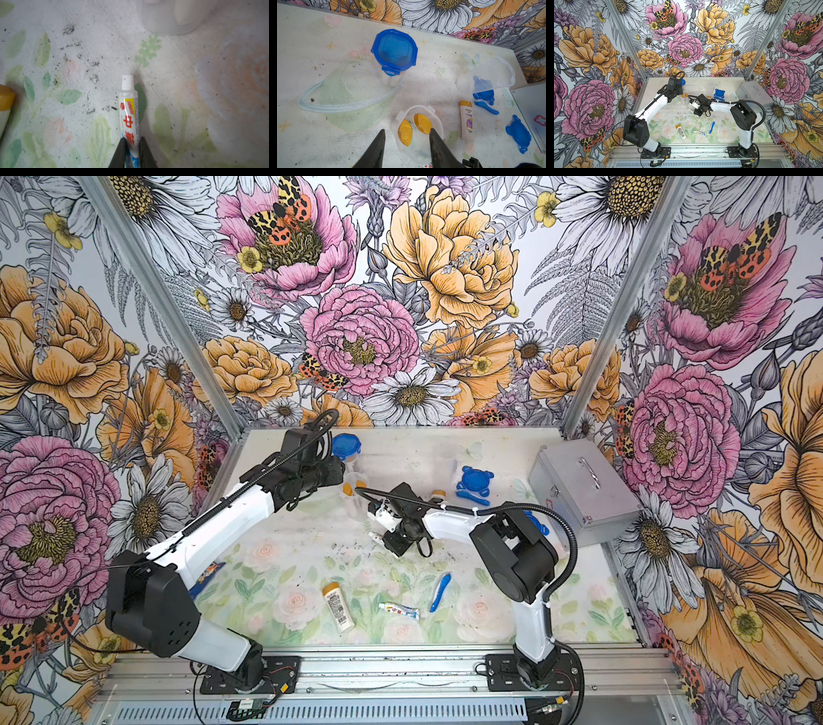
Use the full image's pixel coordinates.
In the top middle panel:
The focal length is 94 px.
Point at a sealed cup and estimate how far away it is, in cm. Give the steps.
Position in the image: (394, 49)
Opposite edges: (377, 62), (417, 49)
Size in the image = √((417 - 377)² + (62 - 49)²) = 42 px
Physical size ≈ 8.2 cm
Depth = focal length · physical size / size in the image = 94 · 8.2 / 42 = 18.4 cm
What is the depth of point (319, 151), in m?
0.214
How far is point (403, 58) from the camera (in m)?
0.179
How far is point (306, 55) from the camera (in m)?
0.268
